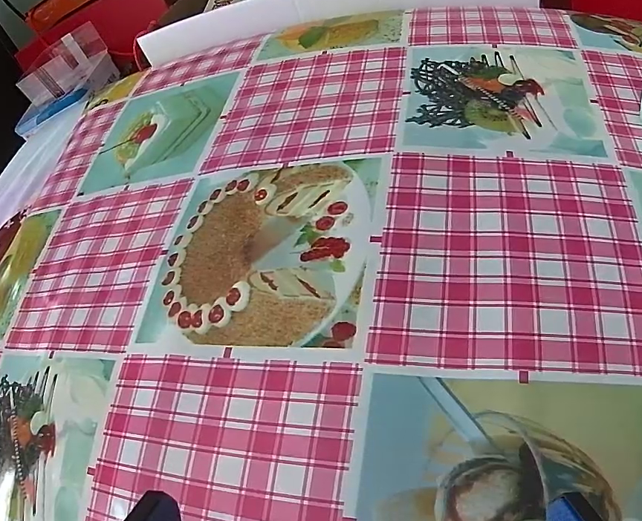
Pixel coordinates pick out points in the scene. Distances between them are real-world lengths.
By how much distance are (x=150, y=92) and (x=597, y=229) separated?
374 mm

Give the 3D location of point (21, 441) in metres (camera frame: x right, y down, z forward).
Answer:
(-0.176, 0.091, 0.207)

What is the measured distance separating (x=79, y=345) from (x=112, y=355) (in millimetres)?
31

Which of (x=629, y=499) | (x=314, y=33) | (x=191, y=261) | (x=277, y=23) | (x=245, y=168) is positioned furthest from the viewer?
(x=277, y=23)

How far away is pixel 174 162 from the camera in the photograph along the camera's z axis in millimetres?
306

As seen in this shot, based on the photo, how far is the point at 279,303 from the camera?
0.21 m

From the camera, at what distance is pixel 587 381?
14.6 cm

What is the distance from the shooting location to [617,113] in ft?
0.76

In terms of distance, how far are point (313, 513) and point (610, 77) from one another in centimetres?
31.4

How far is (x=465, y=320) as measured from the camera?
0.18 meters

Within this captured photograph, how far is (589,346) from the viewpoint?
0.506 ft

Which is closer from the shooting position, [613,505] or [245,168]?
[613,505]

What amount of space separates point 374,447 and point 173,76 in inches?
14.53

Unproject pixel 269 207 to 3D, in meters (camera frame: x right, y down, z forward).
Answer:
(-0.028, -0.029, 0.247)

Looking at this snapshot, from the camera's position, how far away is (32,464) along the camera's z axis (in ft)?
0.65

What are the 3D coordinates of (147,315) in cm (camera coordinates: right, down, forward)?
(-9.1, 2.5, 22.7)

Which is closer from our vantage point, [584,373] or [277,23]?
[584,373]

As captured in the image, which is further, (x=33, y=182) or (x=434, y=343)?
(x=33, y=182)

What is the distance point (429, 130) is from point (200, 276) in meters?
0.15

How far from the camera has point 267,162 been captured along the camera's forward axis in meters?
0.27

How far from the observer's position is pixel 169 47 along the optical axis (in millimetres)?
454

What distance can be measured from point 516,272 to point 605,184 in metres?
0.08

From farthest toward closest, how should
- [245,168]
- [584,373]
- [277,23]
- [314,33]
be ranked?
[277,23] → [314,33] → [245,168] → [584,373]
